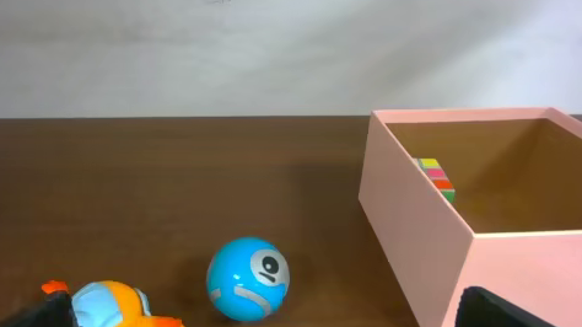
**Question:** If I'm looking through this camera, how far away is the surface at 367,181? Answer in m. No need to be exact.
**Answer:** 0.40m

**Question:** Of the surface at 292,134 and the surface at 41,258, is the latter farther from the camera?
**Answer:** no

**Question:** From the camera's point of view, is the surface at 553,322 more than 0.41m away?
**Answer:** no

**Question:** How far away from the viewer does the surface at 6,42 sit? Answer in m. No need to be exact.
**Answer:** 0.53m

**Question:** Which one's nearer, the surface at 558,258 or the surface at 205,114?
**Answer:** the surface at 558,258

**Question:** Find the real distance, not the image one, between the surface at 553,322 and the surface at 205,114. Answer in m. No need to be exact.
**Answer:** 0.49m

